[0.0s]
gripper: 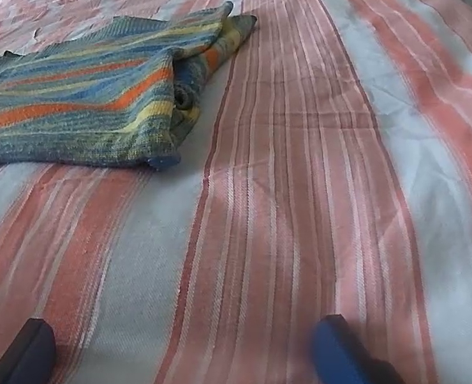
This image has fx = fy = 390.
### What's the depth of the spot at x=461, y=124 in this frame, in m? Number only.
0.158

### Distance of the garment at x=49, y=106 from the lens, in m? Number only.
0.209

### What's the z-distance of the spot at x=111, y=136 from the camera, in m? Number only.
0.170

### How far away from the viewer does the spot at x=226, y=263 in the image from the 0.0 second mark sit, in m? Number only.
0.109

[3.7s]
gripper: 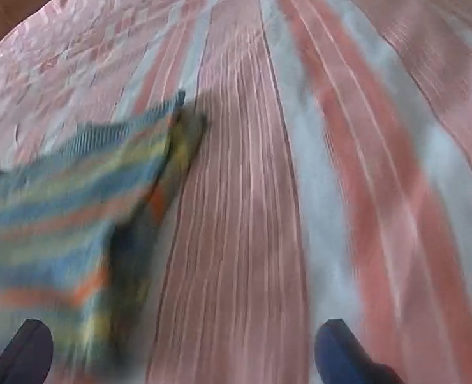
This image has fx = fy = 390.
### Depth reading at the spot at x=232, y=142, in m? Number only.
0.279

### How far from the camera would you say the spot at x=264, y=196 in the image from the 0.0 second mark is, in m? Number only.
0.133

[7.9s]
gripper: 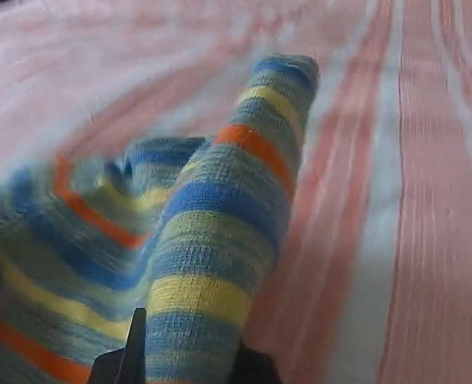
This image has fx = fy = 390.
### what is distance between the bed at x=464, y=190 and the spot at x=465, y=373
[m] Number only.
0.184

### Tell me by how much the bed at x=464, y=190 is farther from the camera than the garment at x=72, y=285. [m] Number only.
0.132

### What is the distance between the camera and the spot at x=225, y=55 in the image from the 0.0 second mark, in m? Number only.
0.257

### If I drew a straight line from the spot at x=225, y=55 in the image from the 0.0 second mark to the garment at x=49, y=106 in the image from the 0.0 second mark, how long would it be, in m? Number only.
0.121

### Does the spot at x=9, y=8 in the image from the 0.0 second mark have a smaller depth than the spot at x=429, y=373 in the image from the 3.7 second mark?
No

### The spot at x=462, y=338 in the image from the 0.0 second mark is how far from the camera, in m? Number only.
0.081

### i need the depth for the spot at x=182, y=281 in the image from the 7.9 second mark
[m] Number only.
0.095

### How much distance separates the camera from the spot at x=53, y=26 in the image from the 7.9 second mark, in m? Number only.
0.605

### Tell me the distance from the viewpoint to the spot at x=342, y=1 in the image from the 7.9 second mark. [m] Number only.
0.979

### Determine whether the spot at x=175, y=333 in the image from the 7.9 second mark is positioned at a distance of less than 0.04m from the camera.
No

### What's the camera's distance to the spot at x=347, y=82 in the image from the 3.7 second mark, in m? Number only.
0.272

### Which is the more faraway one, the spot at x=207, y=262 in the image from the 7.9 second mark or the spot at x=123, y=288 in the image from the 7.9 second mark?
spot at x=123, y=288 in the image from the 7.9 second mark

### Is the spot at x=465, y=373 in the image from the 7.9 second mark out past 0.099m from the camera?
Yes

